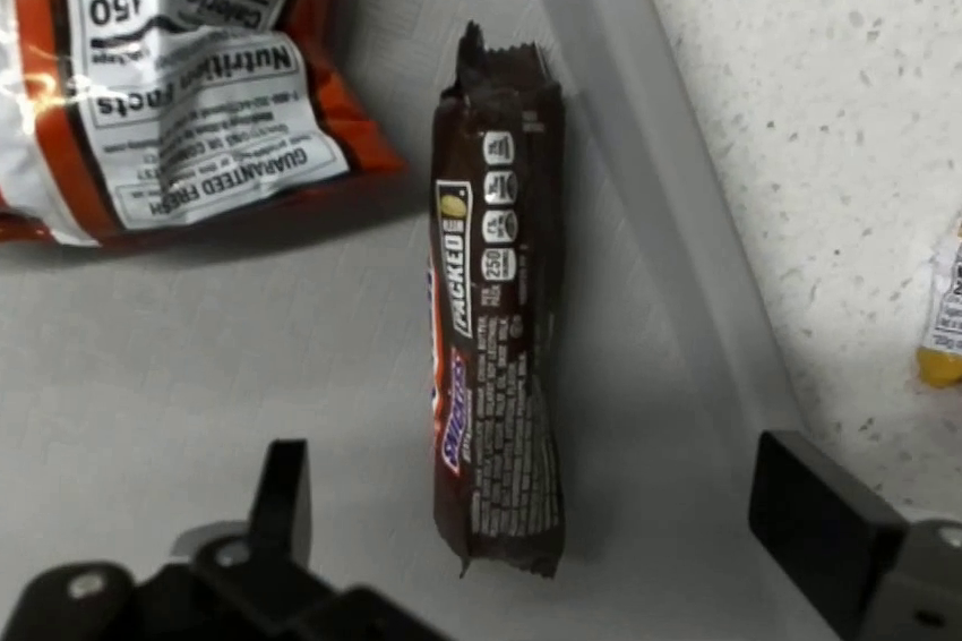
Compare the depth of the red bag near <97, 107> and the gray tray near <41, 429>; which is closer to the camera? the red bag
How wide is the chocolate bar near <499, 339> where the fingers would close on it? around 0.032 meters
What's the real length of the chocolate bar near <499, 339>, longest dimension? around 0.128 meters
The gray tray near <41, 429> is how far from the red bag near <97, 107>? around 0.117 meters
What is the distance between the camera and the chocolate bar near <499, 339>? around 0.192 meters
